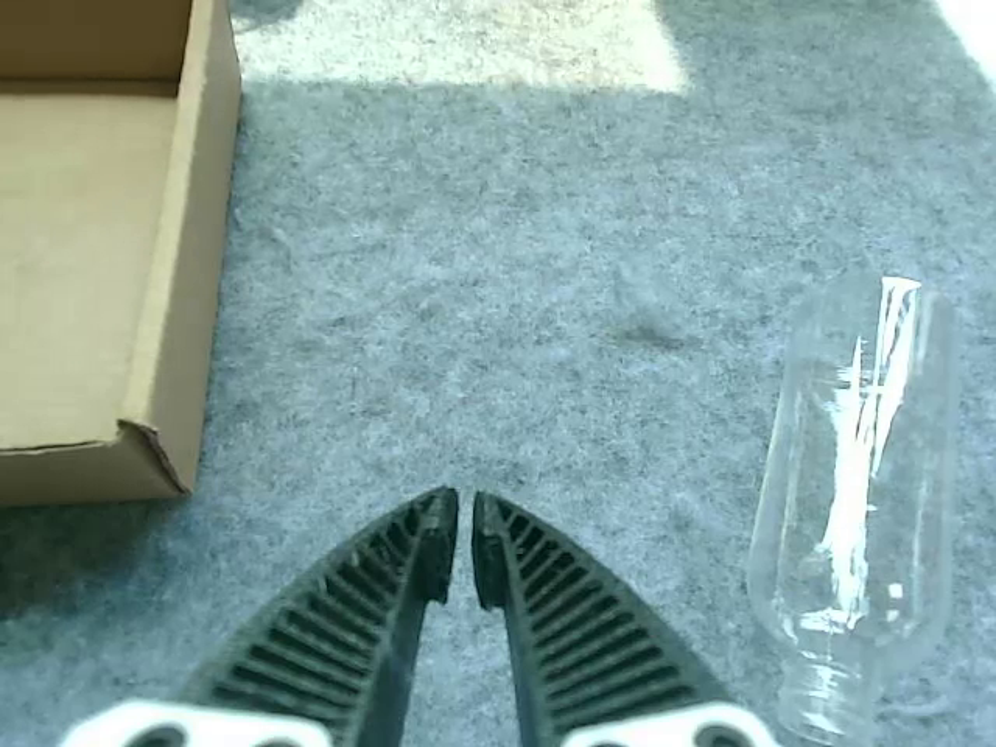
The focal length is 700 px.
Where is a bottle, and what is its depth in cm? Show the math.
Pixel: (848, 564)
Endpoints: (758, 508), (951, 513)
Apparent size = √((951 - 758)² + (513 - 508)²) = 193 px
True size ≈ 5.5 cm
Depth = focal length × true size / apparent size = 700 × 5.5 / 193 = 19.9 cm
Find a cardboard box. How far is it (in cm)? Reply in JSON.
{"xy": [119, 89], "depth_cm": 23.2}
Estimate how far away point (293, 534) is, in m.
0.170
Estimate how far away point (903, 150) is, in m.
0.267
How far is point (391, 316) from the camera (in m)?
0.204
